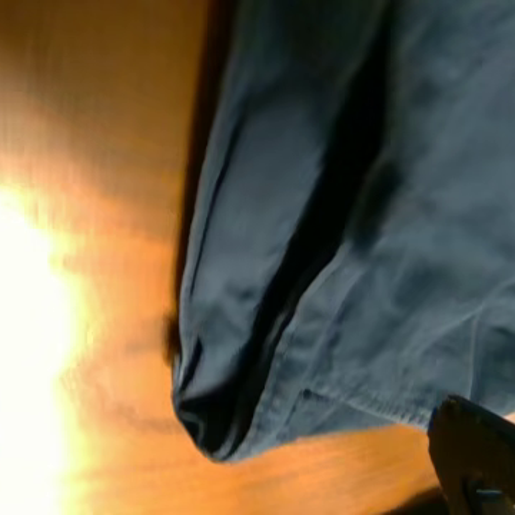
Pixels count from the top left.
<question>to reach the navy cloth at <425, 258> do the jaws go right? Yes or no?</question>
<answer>yes</answer>
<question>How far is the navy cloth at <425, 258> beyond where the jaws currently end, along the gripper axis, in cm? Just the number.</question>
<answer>8.3</answer>
